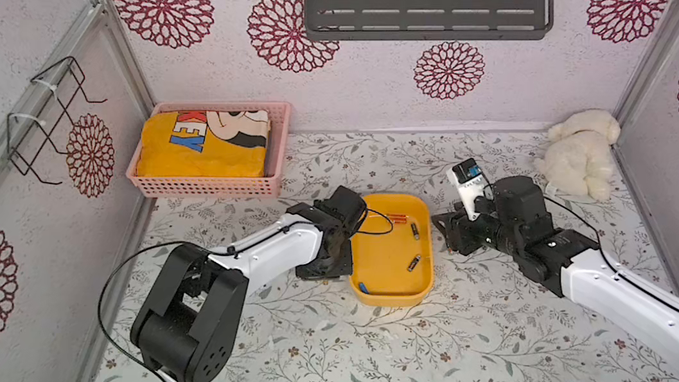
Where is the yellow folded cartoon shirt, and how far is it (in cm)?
(234, 143), 112.1 cm
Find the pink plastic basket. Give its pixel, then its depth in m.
(184, 148), 1.092 m
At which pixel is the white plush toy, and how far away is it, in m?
(578, 157), 1.053 m
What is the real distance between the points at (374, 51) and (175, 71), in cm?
47.5
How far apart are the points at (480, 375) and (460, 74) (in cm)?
68.4
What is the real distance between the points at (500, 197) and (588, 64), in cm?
65.1
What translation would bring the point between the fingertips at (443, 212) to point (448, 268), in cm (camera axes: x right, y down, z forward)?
3.2, 12.6, 13.4
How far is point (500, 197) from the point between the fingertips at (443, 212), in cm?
19.9
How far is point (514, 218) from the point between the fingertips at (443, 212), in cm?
20.3
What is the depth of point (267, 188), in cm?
107.6
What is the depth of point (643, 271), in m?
0.99
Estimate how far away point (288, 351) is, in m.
0.89
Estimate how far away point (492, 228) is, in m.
0.73
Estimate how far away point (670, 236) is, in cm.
109.5
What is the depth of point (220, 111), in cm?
120.0
